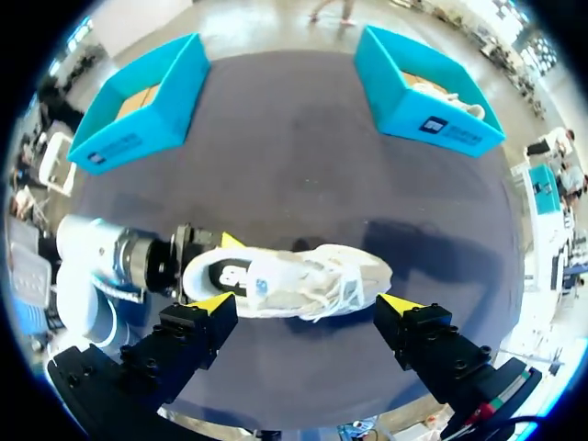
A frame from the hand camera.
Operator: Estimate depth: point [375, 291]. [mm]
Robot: Roughly 242 mm.
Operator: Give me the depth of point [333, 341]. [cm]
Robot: Roughly 28.9 cm.
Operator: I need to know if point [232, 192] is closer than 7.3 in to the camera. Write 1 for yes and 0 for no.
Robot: 0
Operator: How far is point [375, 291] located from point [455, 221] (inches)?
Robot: Roughly 11.1 in.
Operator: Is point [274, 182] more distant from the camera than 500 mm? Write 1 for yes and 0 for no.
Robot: 0
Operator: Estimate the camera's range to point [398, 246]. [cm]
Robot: Roughly 32.3 cm.
